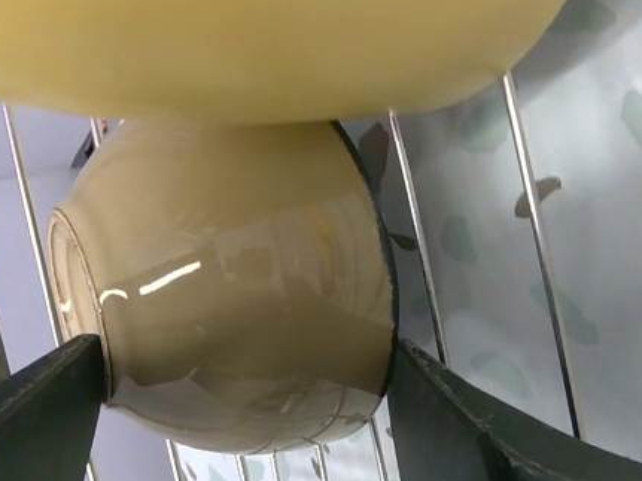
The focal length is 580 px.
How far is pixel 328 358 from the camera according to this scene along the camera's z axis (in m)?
0.129

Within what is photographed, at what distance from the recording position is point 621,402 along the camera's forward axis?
135mm

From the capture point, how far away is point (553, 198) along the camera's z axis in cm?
13.9

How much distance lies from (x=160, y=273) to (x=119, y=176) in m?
0.026

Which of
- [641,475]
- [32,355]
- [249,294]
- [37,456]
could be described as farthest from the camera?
[32,355]

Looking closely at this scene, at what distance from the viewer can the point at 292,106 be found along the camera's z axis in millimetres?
97

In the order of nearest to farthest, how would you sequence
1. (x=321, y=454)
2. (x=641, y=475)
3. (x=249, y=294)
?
(x=641, y=475), (x=249, y=294), (x=321, y=454)

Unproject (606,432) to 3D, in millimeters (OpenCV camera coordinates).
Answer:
(67, 45, 139)

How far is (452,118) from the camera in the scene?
15.5cm

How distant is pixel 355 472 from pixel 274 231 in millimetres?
132

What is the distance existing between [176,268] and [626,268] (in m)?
0.096

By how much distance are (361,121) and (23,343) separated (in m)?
0.310

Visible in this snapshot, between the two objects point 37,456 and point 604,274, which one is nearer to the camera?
point 37,456

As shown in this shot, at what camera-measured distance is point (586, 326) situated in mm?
139

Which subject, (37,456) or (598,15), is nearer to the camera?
(37,456)

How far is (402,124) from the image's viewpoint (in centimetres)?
16.8

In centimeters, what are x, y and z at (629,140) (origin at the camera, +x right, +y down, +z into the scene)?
(6.3, -2.0, 12.4)

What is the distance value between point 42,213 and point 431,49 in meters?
0.395

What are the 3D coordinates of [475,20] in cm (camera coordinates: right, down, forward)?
(2.4, -3.4, 9.2)

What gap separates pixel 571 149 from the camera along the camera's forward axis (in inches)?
5.24

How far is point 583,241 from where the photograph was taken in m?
0.135

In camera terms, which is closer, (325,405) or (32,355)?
(325,405)

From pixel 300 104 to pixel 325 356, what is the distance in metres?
0.058
